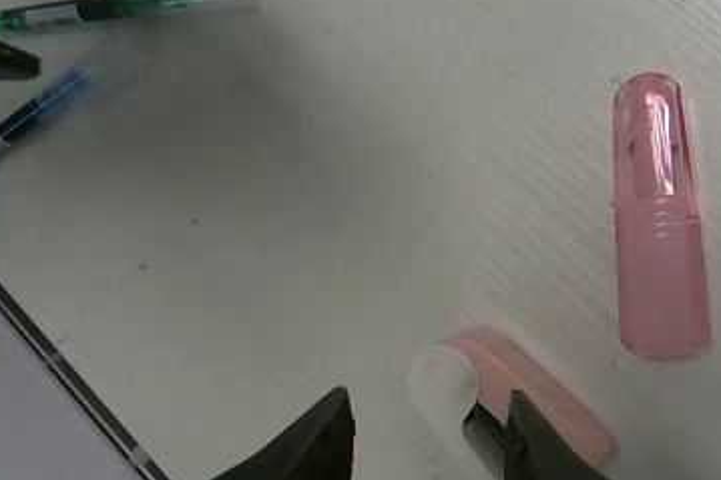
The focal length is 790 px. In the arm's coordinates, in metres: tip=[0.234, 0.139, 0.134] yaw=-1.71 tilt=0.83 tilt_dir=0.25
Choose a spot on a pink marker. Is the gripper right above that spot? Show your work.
Pink marker: at (661, 217)
Going straight down, the gripper lands at: (585, 324)
Offset right in the image ≈ 0.025 m
Offset up in the image ≈ 0.036 m
Image right, in the arm's axes = (cos(yaw), sin(yaw)) = (cos(-1.71), sin(-1.71)) = (-0.139, -0.990)
Image up, in the arm's axes = (-sin(yaw), cos(yaw)) = (0.990, -0.139)
Move = offset right · image right + offset up · image up = 0.025 · (-0.139, -0.990) + 0.036 · (0.990, -0.139) = (0.032, -0.030) m
Goal = tip + move = (0.234, 0.139) + (0.032, -0.030) = (0.266, 0.109) m
Length of the move = √(0.032² + (-0.030)²) = 0.044 m
Lined up (within 0.02 m)? 0.044 ≥ 0.02, so no
